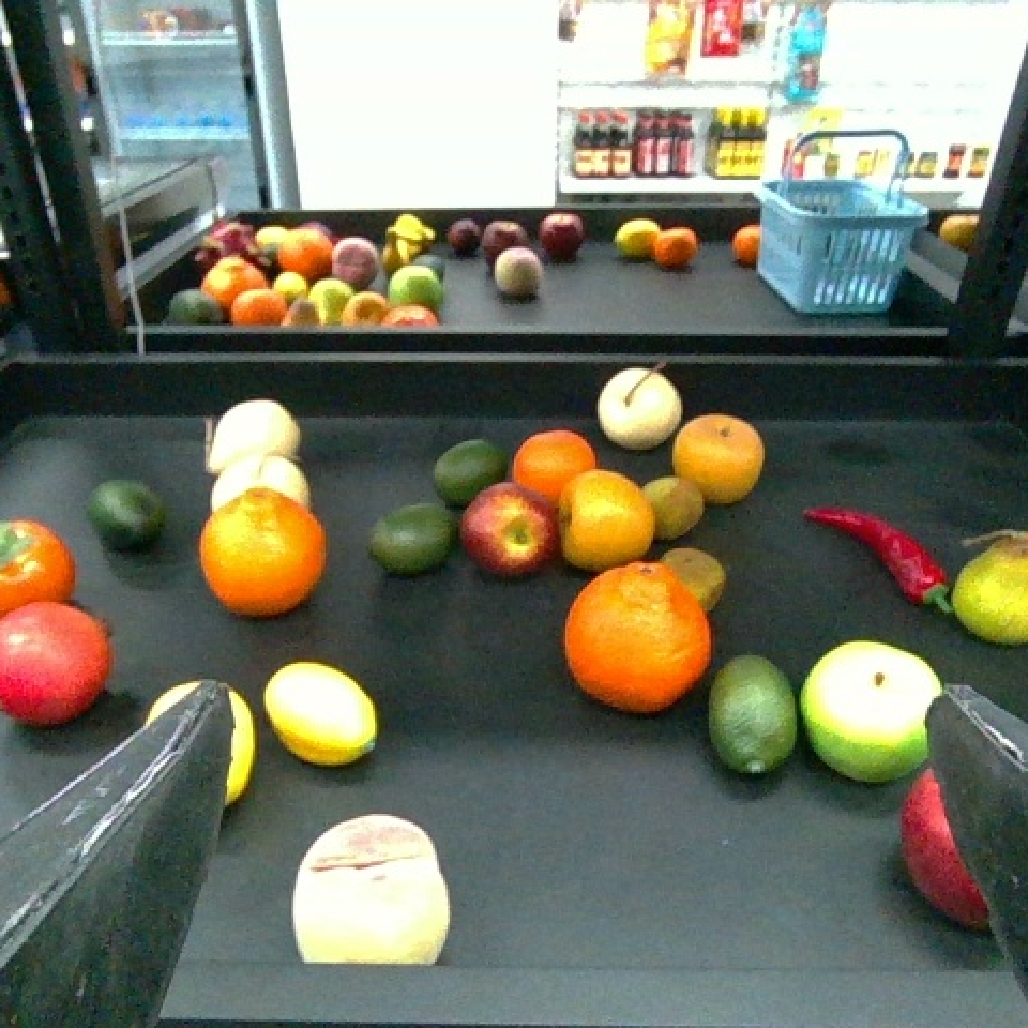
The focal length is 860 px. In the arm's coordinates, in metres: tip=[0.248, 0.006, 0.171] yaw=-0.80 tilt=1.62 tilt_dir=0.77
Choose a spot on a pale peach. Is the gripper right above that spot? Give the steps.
Pale peach: at (371, 887)
Going straight down, the gripper lands: below the picture
Gap right in the picture ≈ -0.081 m
Gap up in the picture ≈ 0.205 m
Picture right, in the arm's axes = (cos(yaw), sin(yaw)) = (cos(-0.80), sin(-0.80)) = (0.697, -0.717)
Picture up, in the arm's axes = (-sin(yaw), cos(yaw)) = (0.717, 0.697)
Move = gap right × picture right + gap up × picture up = -0.081 × (0.697, -0.717) + 0.205 × (0.717, 0.697) = (0.091, 0.201) m
Goal = tip + move = (0.248, 0.006) + (0.091, 0.201) = (0.339, 0.207) m
Length of the move = √(0.091² + 0.201²) = 0.221 m
Lined up (within 0.02 m)? 0.221 ≥ 0.02, so no
